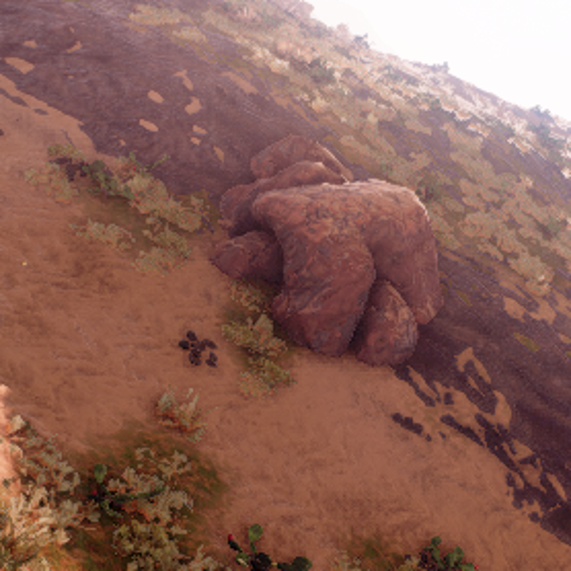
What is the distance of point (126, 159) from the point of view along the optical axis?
13369 millimetres

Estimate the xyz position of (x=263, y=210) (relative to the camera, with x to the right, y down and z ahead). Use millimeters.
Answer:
(-302, -1283, 12069)

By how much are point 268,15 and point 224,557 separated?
21.3 meters

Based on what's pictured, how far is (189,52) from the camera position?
17472 millimetres

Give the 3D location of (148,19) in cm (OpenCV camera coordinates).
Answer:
(-334, -674, 1841)

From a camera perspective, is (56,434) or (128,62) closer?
(56,434)

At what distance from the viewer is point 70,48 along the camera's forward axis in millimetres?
16220

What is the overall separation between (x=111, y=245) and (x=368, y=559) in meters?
6.42

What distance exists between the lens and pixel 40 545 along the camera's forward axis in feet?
14.1

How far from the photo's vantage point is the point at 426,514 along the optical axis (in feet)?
28.3

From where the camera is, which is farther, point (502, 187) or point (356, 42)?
point (356, 42)

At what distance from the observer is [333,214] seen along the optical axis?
37.9 feet

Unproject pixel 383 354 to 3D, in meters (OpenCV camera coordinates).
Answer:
(1.74, 1.22, 11.22)

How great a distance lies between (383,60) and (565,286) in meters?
12.9

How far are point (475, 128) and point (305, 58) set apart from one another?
627 centimetres

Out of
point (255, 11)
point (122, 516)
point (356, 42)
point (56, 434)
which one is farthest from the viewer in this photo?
point (356, 42)

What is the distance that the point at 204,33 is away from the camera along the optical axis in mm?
19058

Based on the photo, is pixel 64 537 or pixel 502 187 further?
pixel 502 187

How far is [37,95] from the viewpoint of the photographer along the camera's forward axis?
14587 millimetres

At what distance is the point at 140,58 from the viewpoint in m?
16.6

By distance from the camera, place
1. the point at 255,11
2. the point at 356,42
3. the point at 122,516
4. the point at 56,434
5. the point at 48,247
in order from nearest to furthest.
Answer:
the point at 122,516 < the point at 56,434 < the point at 48,247 < the point at 255,11 < the point at 356,42

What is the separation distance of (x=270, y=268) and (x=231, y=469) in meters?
5.11

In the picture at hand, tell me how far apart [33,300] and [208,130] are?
7.58 m
